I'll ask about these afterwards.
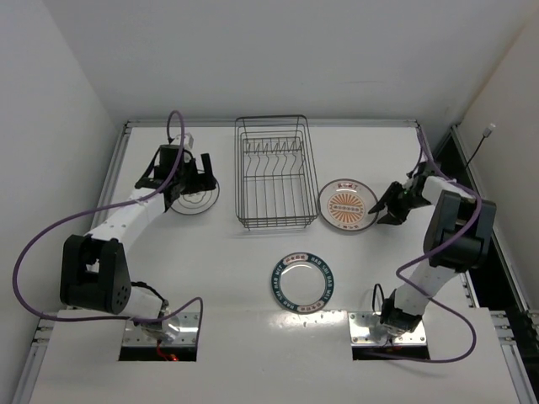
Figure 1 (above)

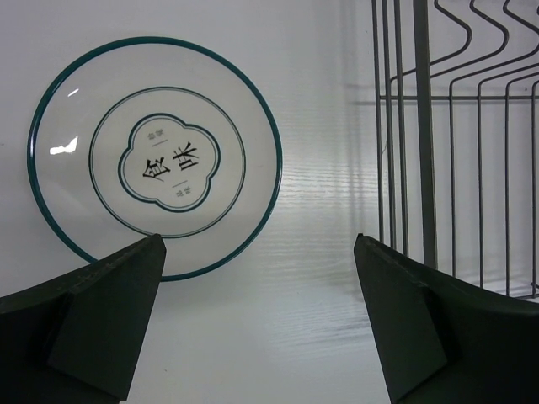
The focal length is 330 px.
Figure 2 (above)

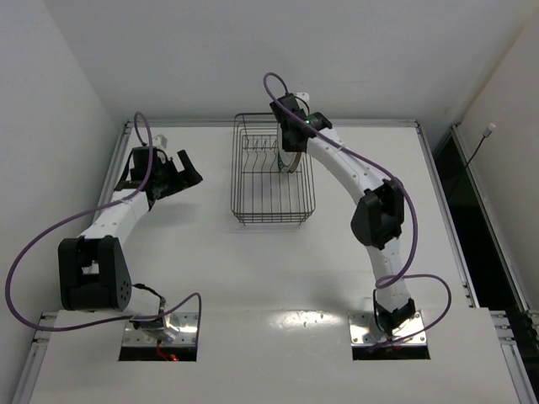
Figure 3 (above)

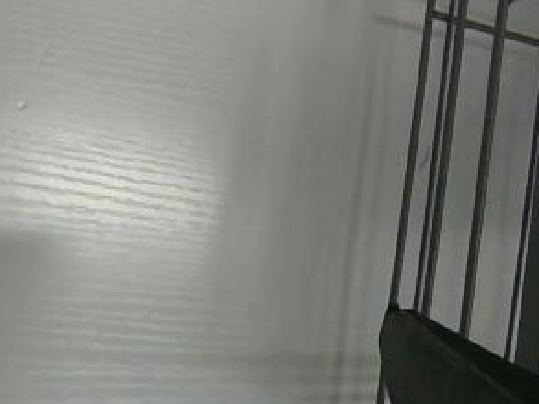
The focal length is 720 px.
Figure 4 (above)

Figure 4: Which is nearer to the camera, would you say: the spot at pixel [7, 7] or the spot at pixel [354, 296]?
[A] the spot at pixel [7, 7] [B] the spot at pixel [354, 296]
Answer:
[A] the spot at pixel [7, 7]
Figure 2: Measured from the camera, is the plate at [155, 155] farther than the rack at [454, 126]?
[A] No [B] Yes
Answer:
[A] No
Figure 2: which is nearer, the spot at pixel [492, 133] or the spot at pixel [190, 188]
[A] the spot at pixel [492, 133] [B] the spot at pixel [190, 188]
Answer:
[B] the spot at pixel [190, 188]
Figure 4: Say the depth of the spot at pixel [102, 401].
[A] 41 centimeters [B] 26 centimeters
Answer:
[B] 26 centimeters
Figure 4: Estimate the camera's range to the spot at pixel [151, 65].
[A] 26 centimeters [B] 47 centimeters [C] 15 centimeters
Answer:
[A] 26 centimeters
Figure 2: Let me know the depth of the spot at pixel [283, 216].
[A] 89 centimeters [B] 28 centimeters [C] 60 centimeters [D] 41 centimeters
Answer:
[B] 28 centimeters
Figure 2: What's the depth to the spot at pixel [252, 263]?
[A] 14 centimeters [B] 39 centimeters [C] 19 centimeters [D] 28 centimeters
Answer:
[D] 28 centimeters
